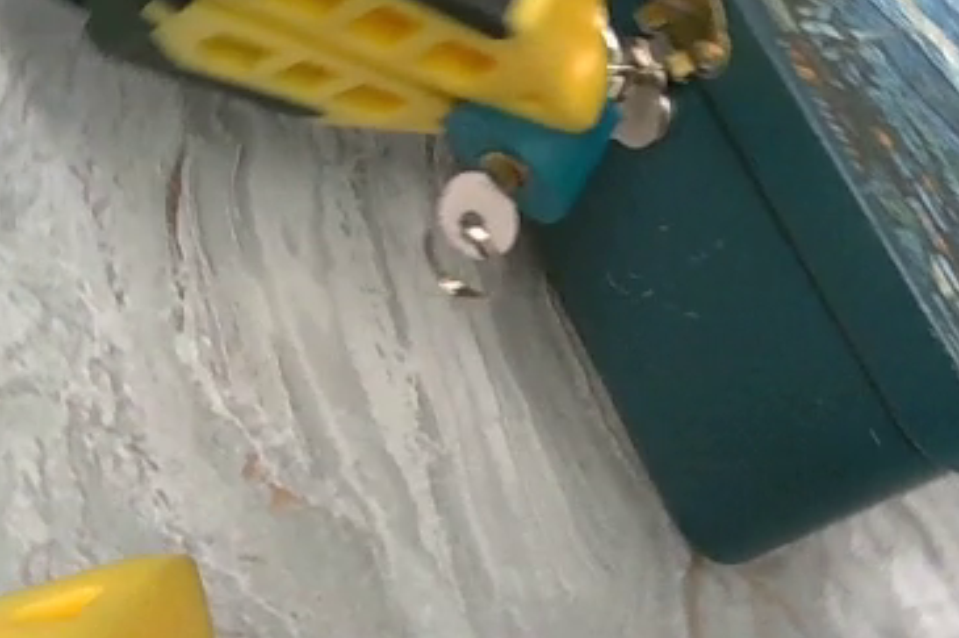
Prompt: To centre the small brass padlock seen at (645, 114) by extending the frame, which side should I extend, left or right?
Response: Right

Prompt: Would a gripper nudging the small brass padlock seen at (645, 114) straight to the image's vertical midline push it right or left?
Response: Left

